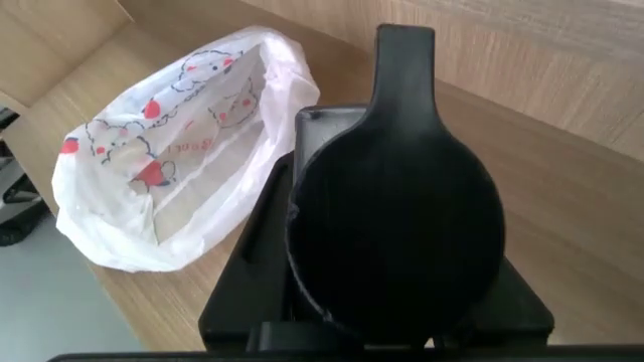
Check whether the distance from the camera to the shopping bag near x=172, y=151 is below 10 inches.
no
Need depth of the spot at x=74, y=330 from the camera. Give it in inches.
~45.0 inches
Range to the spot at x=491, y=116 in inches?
~15.4 inches
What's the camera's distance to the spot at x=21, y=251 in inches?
~53.5 inches
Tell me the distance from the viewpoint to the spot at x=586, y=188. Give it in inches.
~13.1 inches
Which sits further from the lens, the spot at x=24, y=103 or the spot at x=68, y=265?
the spot at x=68, y=265
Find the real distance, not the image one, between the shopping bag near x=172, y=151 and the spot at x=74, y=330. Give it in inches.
~43.8 inches
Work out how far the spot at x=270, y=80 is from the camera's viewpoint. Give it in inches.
~16.8 inches
